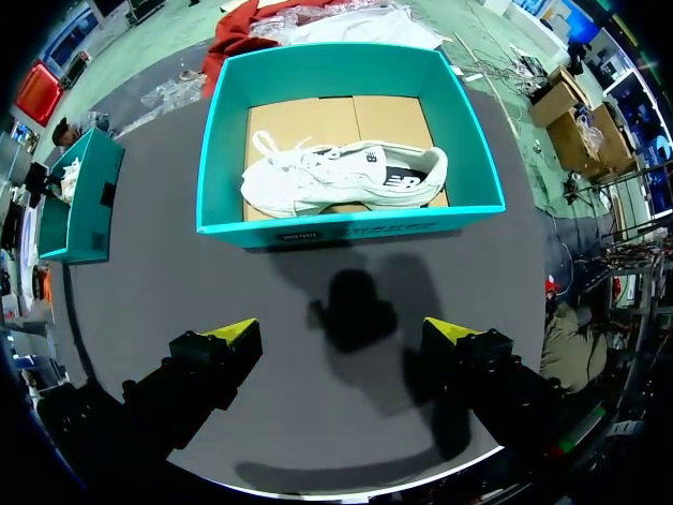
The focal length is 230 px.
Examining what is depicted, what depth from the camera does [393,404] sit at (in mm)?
333

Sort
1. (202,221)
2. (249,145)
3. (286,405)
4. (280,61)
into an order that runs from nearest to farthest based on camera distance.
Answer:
(202,221) → (280,61) → (286,405) → (249,145)

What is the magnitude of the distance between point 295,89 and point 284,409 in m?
0.580

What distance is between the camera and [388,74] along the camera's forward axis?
0.314 metres

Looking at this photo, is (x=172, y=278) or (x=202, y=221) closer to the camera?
(x=202, y=221)

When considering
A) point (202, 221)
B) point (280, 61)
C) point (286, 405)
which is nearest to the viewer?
point (202, 221)

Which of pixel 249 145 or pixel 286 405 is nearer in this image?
pixel 286 405

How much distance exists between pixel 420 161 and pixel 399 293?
205 millimetres

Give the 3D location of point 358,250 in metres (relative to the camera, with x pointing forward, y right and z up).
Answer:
(0.356, 0.034, 0.003)

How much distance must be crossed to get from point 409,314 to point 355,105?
39.3cm

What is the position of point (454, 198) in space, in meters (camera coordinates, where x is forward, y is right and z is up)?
(0.340, 0.200, 0.089)

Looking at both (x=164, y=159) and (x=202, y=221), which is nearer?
(x=202, y=221)

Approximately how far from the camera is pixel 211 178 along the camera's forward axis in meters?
0.238

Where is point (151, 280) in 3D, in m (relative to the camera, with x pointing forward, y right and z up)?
(0.341, -0.369, -0.061)

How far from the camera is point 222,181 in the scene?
269 mm

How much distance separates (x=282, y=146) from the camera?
0.361 m

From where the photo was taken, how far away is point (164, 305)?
0.338m

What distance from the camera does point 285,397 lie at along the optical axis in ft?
1.083

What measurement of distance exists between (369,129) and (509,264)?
0.384 m

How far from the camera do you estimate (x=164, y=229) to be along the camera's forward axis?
35.1 cm

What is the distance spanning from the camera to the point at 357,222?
23.2 centimetres

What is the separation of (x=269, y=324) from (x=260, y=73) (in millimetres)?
424

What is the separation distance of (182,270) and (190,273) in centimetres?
1.9
